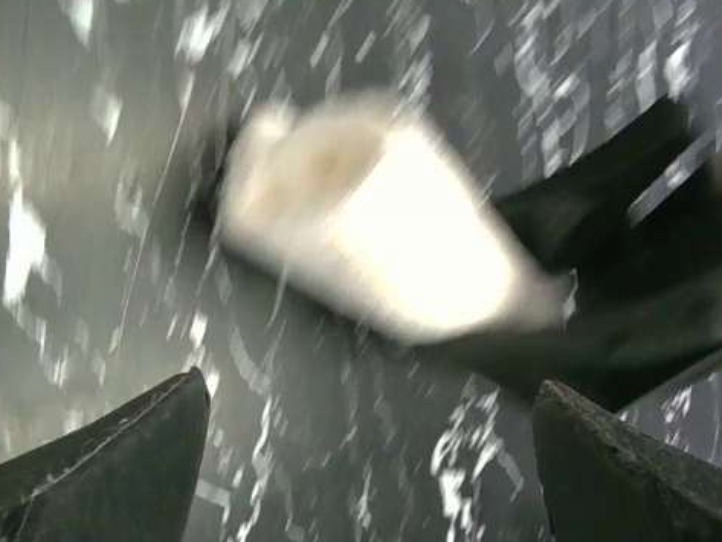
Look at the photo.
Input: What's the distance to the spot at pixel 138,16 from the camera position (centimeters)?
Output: From the viewpoint of this photo, the spot at pixel 138,16 is 23 centimeters away.
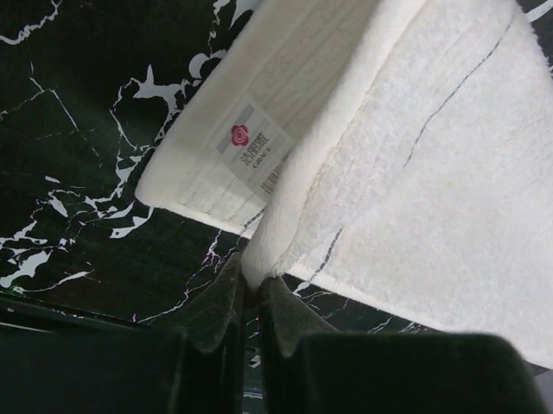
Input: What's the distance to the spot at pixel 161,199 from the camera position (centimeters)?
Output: From the viewpoint of this photo, the spot at pixel 161,199 is 18 centimeters away.
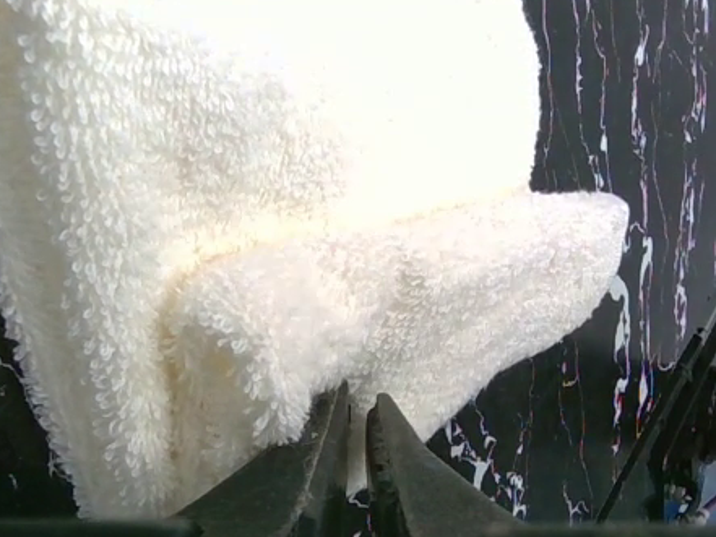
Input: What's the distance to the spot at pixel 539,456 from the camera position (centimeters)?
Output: From the viewpoint of this photo, the spot at pixel 539,456 is 27 centimeters away.
